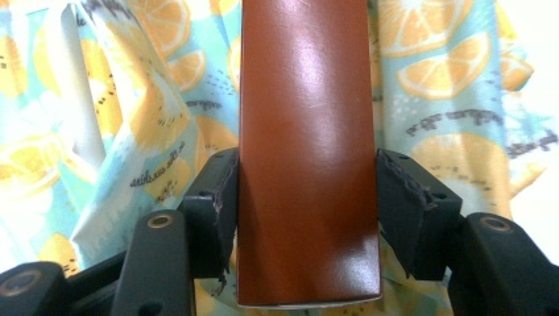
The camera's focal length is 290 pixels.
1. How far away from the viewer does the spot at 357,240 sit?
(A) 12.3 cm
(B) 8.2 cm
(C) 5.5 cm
(B) 8.2 cm
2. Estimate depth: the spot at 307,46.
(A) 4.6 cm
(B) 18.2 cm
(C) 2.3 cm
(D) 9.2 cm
(D) 9.2 cm
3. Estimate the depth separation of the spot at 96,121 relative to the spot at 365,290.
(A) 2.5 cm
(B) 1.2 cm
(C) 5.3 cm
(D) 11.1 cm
(C) 5.3 cm
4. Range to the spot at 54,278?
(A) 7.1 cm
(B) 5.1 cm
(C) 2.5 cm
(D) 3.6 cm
(B) 5.1 cm
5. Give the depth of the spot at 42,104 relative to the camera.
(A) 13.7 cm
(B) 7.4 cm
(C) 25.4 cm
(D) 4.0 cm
(A) 13.7 cm
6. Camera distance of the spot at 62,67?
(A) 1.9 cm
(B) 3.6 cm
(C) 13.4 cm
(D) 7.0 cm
(C) 13.4 cm
